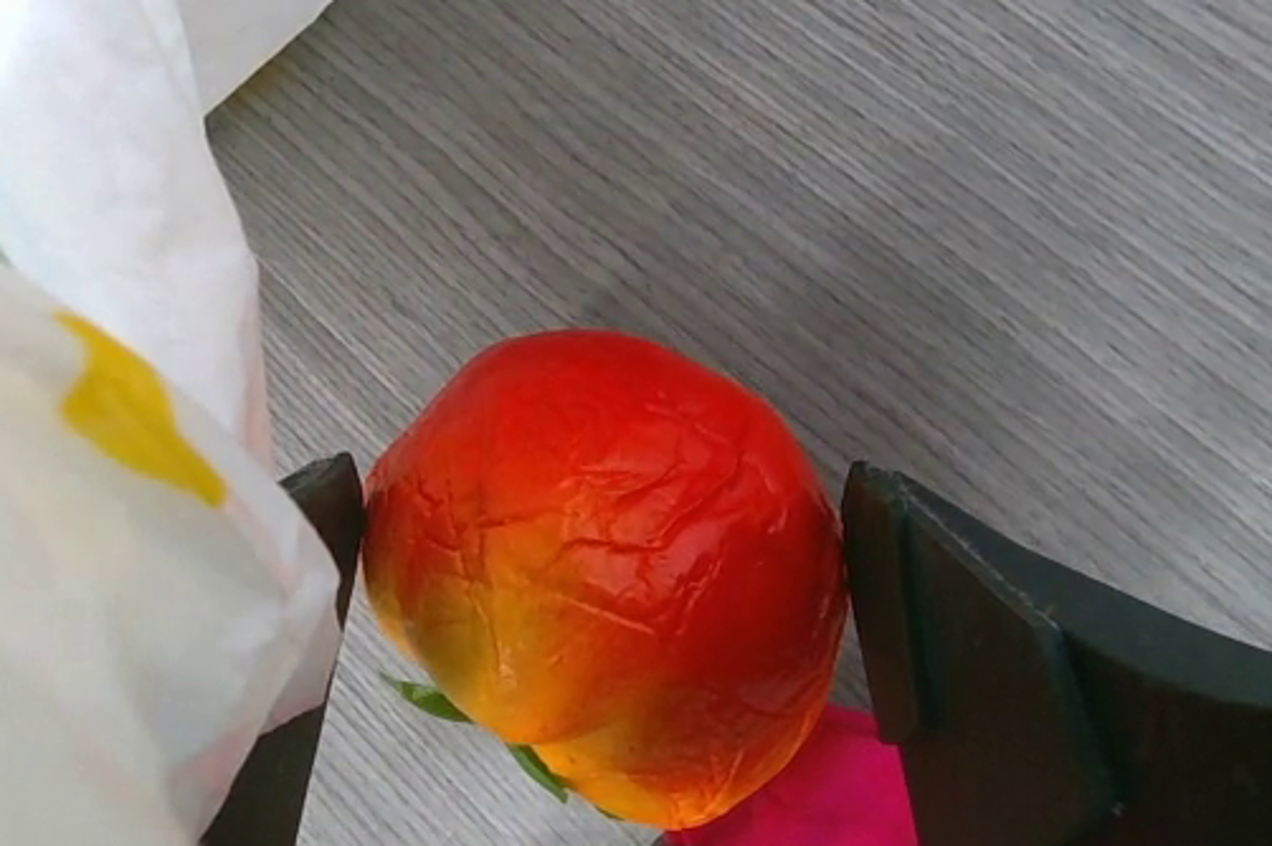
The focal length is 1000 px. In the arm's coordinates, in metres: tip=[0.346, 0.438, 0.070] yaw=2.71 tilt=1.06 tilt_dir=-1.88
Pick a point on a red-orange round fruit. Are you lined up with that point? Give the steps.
Red-orange round fruit: pixel (609, 568)
Going straight down, the gripper lands at: (606, 495)
Offset right in the image ≈ 0.008 m
Offset up in the image ≈ -0.011 m
Image right, in the arm's axes = (cos(yaw), sin(yaw)) = (cos(2.71), sin(2.71)) = (-0.908, 0.418)
Image up, in the arm's axes = (-sin(yaw), cos(yaw)) = (-0.418, -0.908)
Move = offset right × image right + offset up × image up = 0.008 × (-0.908, 0.418) + (-0.011) × (-0.418, -0.908) = (-0.003, 0.013) m
Goal = tip + move = (0.346, 0.438) + (-0.003, 0.013) = (0.343, 0.451) m
Distance to move = √((-0.003)² + 0.013²) = 0.013 m
Lined up (within 0.02 m)? 0.013 < 0.02, so yes
